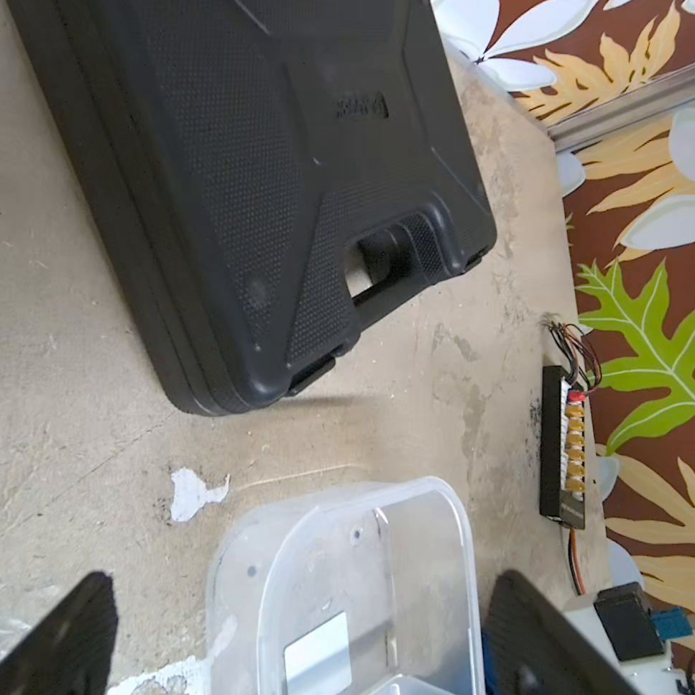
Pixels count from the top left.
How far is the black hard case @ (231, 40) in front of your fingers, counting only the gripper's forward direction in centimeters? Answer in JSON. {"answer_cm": 14.2}
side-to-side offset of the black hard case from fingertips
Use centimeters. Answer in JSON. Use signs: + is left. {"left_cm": 2.9}
